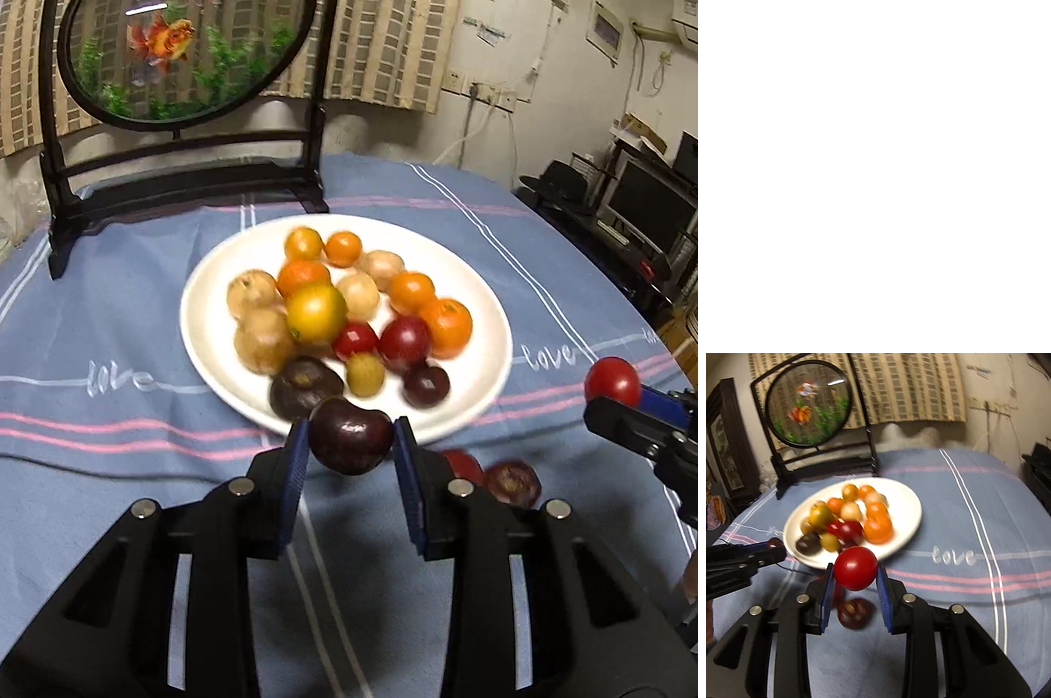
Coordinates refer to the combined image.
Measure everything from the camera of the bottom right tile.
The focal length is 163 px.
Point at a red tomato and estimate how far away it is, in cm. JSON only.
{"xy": [855, 567], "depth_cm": 10.2}
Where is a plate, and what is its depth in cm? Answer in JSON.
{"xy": [908, 496], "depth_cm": 29.4}
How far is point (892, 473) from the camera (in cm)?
43.0
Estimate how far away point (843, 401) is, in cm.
34.8
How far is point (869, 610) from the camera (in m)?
0.16
